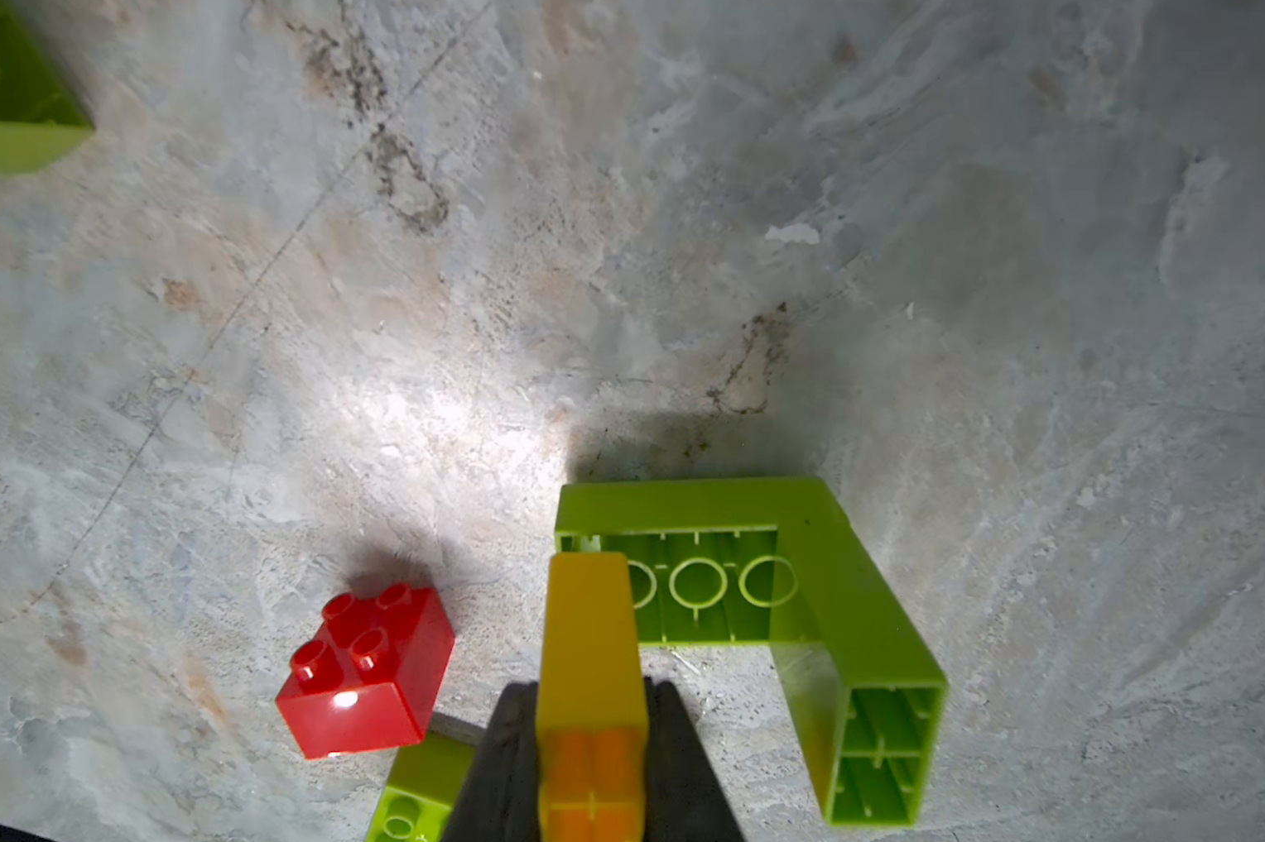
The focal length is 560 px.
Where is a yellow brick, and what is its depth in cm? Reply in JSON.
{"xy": [590, 684], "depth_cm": 8.0}
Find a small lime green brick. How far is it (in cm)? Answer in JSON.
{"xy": [430, 767], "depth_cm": 17.1}
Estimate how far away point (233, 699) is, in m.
0.177
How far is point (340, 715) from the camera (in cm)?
13.5
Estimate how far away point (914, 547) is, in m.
0.151
